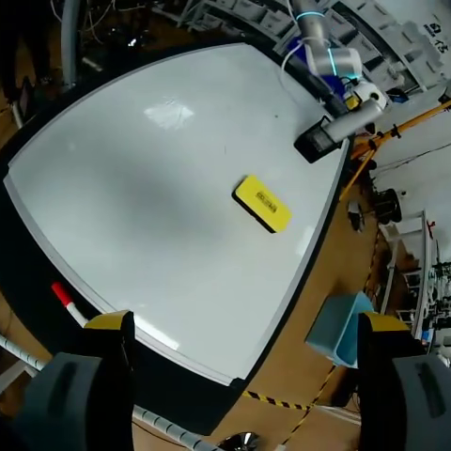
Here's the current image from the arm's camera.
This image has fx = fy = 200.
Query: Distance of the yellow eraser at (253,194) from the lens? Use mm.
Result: That's 337 mm.
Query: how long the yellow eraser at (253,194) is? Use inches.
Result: Around 4.3 in, longest side.
